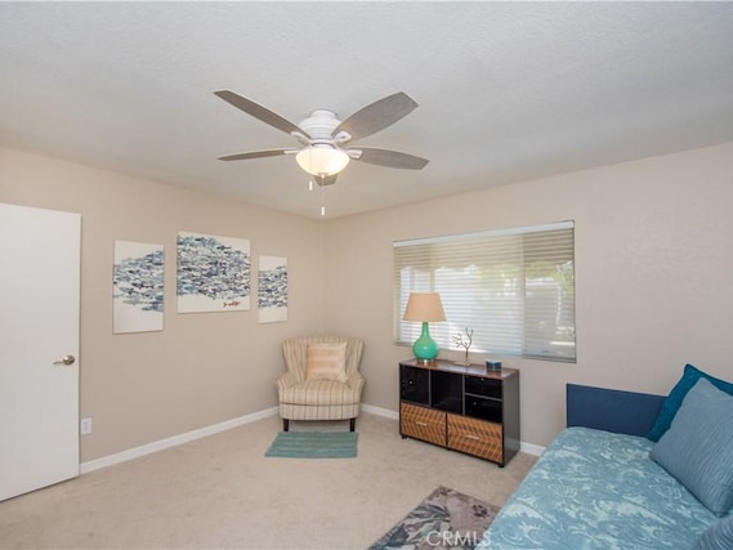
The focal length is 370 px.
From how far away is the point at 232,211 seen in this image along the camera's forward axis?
400cm

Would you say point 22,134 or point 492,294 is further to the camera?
point 492,294

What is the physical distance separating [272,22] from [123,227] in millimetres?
2590

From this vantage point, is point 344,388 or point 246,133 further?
point 344,388

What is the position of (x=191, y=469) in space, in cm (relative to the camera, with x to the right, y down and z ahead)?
(-139, 155, 300)

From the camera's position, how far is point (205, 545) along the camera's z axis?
82.8 inches

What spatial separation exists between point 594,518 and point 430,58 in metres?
1.99

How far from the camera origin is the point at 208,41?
150 centimetres

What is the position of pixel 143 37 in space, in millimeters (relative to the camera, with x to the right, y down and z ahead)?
(-877, -937, 1492)

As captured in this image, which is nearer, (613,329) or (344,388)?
(613,329)

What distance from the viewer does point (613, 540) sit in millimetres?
1284

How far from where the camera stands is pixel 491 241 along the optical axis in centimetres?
354

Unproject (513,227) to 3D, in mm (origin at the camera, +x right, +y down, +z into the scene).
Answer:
(1364, -441, 3358)

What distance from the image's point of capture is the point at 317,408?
3.68 metres

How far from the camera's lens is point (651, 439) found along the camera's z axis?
2.13 metres

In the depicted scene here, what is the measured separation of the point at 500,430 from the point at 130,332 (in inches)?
127

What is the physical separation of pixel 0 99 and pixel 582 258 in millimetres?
3893

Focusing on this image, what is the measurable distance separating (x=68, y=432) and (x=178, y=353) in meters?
0.94

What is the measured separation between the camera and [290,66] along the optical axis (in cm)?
164

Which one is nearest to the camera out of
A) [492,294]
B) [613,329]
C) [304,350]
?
[613,329]

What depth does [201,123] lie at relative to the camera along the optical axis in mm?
2215

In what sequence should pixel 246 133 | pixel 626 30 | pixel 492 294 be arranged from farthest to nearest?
pixel 492 294 > pixel 246 133 > pixel 626 30

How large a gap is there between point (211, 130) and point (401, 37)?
139cm
